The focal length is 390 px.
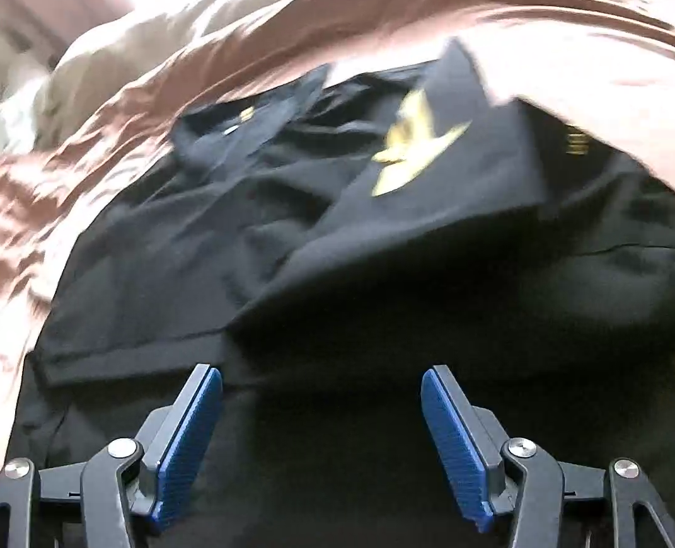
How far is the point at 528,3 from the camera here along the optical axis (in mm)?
461

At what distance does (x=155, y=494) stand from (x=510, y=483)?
2.96 inches

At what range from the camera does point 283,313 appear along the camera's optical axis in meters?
0.230

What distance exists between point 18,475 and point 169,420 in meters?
0.042

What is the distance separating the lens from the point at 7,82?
97.7 centimetres

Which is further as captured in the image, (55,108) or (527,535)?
(55,108)

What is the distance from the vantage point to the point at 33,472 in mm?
60

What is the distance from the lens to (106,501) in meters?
0.058

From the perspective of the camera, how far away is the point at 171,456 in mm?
76

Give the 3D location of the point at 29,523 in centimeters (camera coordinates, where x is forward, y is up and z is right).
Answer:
(4.7, -4.8, -5.8)

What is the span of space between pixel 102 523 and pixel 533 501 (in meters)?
0.082

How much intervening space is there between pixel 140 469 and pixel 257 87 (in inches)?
26.46

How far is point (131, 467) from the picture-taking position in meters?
0.070

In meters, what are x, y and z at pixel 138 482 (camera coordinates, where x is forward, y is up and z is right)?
(0.070, -0.045, -0.043)

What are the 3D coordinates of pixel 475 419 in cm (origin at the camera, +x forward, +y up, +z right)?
(9.0, -3.6, 3.5)

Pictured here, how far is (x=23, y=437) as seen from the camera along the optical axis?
273 mm

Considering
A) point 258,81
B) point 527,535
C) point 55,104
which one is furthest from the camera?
point 55,104

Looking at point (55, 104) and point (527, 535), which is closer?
point (527, 535)

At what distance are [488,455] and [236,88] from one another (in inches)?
28.67

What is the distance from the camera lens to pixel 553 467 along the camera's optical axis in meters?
0.069

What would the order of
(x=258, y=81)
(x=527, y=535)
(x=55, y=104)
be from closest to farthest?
1. (x=527, y=535)
2. (x=258, y=81)
3. (x=55, y=104)

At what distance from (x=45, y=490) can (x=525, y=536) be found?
0.099 metres
